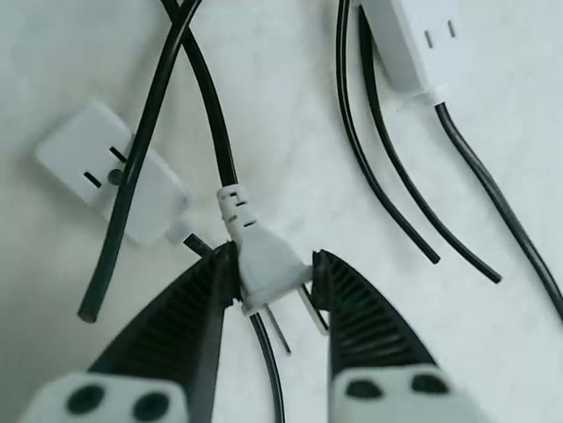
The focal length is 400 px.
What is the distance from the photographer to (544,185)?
183 millimetres

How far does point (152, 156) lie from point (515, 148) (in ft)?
0.51

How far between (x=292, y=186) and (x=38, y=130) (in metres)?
0.10

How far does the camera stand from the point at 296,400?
165mm

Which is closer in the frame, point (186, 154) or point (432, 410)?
point (432, 410)

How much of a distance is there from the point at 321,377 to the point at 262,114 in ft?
0.37

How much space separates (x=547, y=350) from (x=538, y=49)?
0.456 ft

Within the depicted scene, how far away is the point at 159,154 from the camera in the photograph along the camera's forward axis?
0.513ft

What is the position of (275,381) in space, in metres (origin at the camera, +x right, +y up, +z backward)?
(-0.006, -0.069, -0.162)

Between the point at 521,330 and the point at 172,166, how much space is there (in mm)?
170

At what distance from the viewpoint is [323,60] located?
16.7 cm

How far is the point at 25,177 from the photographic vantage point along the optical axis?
0.15 meters

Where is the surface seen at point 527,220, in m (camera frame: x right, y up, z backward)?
(0.108, -0.004, -0.182)

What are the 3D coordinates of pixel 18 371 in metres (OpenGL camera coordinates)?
(-0.102, -0.060, -0.148)

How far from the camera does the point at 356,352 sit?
87 mm

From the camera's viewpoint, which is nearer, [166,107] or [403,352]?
[403,352]

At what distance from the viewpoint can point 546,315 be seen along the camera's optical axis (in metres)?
0.18

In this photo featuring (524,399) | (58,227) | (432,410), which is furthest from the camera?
(524,399)

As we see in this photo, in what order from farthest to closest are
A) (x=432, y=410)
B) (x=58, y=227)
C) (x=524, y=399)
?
(x=524, y=399)
(x=58, y=227)
(x=432, y=410)

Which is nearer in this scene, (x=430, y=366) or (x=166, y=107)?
(x=430, y=366)

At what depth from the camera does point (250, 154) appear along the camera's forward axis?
16.2 cm

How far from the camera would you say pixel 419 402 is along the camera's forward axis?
0.07 m
